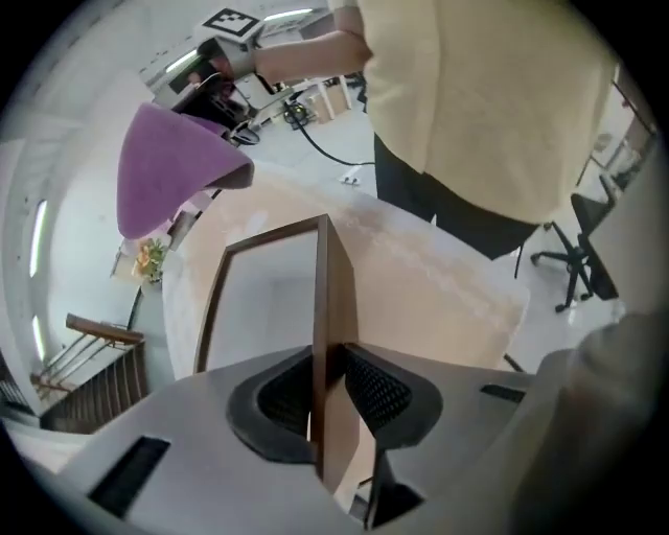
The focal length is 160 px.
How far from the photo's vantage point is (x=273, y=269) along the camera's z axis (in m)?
0.16

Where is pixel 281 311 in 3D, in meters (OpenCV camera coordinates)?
(-0.056, 0.049, 0.161)

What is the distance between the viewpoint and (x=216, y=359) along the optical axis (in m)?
0.10

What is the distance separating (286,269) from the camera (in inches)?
6.30

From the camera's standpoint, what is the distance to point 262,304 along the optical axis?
16.3 cm

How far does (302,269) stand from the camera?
15.7 centimetres

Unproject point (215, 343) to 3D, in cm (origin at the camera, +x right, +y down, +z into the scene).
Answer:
(-9.9, 6.5, 10.7)

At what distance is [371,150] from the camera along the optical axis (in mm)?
1180

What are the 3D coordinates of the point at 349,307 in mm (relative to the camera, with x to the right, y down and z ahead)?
(13, 33, 125)

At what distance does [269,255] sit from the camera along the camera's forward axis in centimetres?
14.1

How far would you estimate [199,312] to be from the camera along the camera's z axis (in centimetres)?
23.2

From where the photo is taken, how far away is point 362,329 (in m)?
0.14
